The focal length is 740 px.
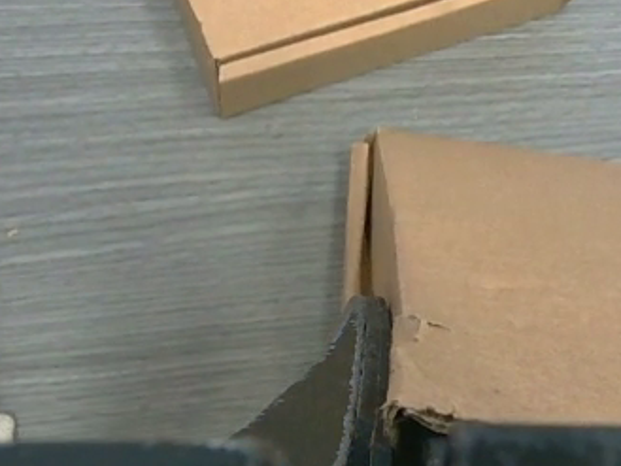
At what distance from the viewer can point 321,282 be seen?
0.236 meters

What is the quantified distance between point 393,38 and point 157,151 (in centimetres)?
8.3

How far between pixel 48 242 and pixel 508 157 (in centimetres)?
14.0

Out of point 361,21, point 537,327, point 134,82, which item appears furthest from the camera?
point 134,82

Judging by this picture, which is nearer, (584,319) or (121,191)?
(584,319)

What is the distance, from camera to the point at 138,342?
228 mm

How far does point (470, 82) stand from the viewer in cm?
25.8

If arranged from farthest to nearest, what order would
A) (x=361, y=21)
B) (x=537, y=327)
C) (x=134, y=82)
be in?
(x=134, y=82) > (x=361, y=21) > (x=537, y=327)

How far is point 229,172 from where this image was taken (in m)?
0.244

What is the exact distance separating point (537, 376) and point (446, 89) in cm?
18.0

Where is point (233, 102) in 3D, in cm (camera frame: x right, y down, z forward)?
(-2.4, -4.1, 23.9)

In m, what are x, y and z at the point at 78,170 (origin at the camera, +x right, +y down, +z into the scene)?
(-0.071, -0.019, 0.242)

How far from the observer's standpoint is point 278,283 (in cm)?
23.5

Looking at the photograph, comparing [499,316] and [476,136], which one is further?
[476,136]

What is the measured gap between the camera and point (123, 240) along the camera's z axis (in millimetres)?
236

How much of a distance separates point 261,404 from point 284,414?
0.136 m

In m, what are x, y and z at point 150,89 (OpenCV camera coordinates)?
(-0.052, -0.047, 0.251)

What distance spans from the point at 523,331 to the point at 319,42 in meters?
0.143

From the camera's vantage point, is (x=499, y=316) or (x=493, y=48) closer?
(x=499, y=316)

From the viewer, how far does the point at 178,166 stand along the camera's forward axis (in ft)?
0.800

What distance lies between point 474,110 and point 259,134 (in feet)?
0.245

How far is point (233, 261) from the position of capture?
236mm

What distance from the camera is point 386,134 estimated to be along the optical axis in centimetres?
24.0
